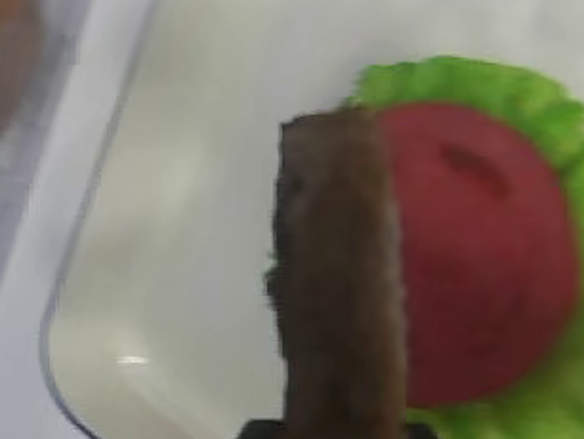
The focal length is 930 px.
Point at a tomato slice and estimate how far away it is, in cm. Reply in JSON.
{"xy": [487, 231], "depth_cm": 23.9}
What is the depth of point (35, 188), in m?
0.36
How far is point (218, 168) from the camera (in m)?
0.32
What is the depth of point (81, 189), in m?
0.35
